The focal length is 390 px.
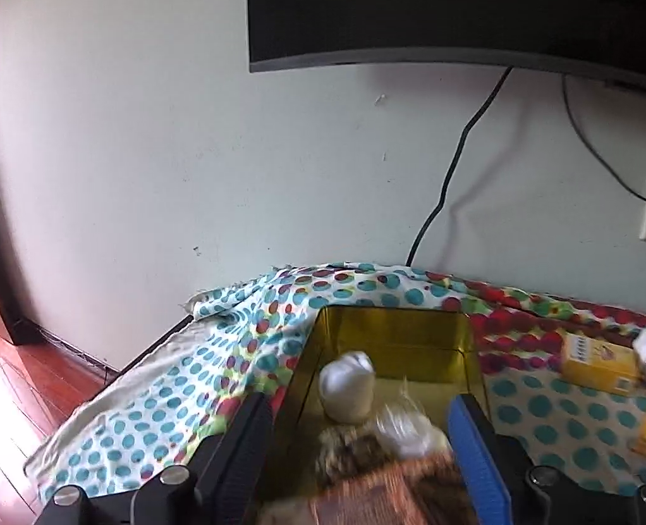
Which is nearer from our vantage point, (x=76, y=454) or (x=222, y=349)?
(x=76, y=454)

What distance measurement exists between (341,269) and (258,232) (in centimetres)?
18.7

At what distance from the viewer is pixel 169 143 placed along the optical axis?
26.41 inches

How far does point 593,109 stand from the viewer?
14.00 inches

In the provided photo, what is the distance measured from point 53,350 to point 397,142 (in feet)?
5.819

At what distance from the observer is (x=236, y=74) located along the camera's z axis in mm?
554

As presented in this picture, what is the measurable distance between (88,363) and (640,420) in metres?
1.691

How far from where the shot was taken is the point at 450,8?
1.015 feet

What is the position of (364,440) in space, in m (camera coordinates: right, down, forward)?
(0.026, 0.119, 0.240)

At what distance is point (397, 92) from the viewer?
0.464m

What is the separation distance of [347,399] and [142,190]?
0.666 m

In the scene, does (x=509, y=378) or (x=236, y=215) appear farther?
(x=236, y=215)

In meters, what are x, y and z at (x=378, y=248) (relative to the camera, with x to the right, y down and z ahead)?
(0.082, -0.020, 0.567)

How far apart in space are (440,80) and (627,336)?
40.1cm

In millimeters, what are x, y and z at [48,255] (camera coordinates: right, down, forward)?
(-989, -48, 1139)

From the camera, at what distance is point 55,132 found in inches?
33.54

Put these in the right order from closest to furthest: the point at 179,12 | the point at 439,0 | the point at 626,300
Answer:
the point at 439,0, the point at 626,300, the point at 179,12

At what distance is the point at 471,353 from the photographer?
1.086 feet

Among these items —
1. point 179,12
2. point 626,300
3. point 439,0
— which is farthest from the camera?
point 179,12

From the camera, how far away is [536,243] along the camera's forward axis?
1.496 ft

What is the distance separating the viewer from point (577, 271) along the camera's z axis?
0.439 metres

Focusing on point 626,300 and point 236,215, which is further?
point 236,215

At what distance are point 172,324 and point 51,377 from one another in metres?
0.956
